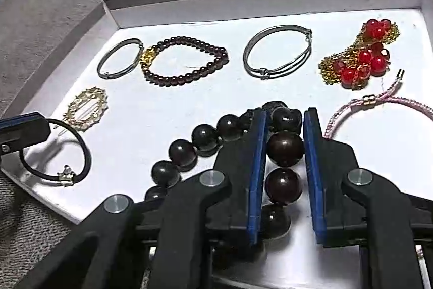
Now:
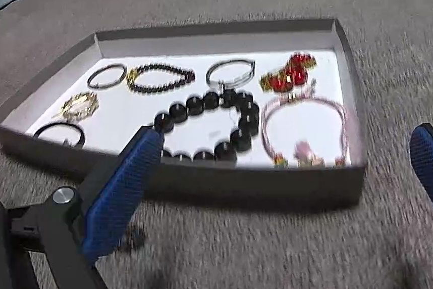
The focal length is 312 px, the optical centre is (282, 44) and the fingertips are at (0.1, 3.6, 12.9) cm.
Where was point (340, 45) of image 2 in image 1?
out of view
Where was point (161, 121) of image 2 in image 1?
[179, 152]
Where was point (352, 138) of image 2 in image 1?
out of view
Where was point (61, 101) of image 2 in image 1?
[68, 99]
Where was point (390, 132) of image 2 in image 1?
out of view
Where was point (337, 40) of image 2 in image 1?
out of view
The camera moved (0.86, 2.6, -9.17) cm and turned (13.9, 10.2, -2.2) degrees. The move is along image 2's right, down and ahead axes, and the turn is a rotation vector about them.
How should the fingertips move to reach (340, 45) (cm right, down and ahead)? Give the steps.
In image 1: out of view, so can't triangulate
Estimated depth ≈ 28.4 cm
Right of the camera = (x - centre x) * depth / focal length = (340 - 282) * 28.4 / 312 = 5.3 cm
Down from the camera = (y - centre y) * depth / focal length = (45 - 44) * 28.4 / 312 = 0.1 cm
Offset = (right, down, depth) - fingertips = (5.3, 0.1, 28.4) - (0.1, 3.6, 12.9) = (5.2, -3.5, 15.5) cm
Between the fingers? no
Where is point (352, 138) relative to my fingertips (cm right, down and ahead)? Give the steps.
In image 1: out of view, so can't triangulate
Estimated depth ≈ 18.6 cm
Right of the camera ≈ 4.4 cm
Down from the camera ≈ 5.9 cm
Offset = (right, down, depth) - fingertips = (4.4, 5.9, 18.6) - (0.1, 3.6, 12.9) = (4.3, 2.3, 5.7) cm
Between the fingers? no
